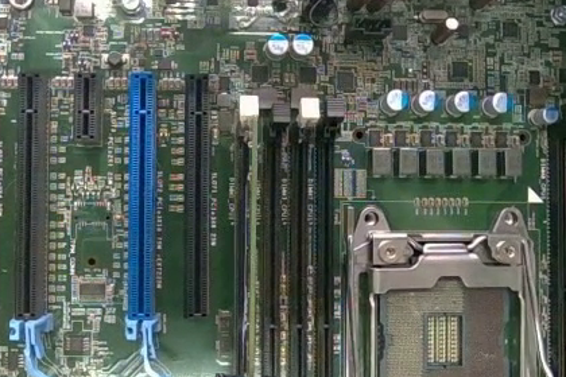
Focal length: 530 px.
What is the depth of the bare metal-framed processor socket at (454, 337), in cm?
21.0
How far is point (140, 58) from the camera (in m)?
0.204
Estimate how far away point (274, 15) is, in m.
0.207
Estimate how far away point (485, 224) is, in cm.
20.8
